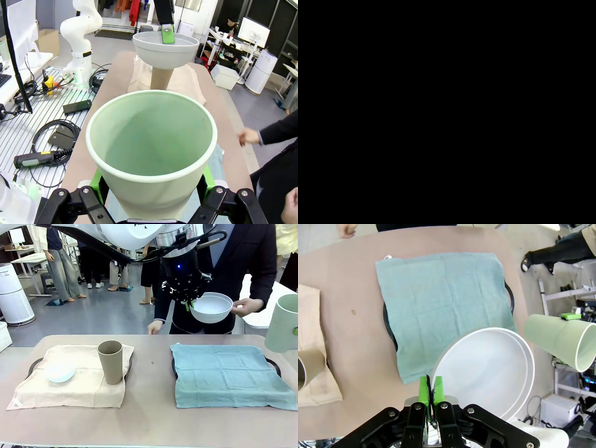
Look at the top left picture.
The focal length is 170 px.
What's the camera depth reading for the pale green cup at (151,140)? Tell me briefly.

0.15 metres.

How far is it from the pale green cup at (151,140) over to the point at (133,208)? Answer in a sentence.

The distance is about 0.07 metres.

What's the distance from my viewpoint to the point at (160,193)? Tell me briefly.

0.08 metres, roughly.

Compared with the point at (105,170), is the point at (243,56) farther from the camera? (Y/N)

Y.

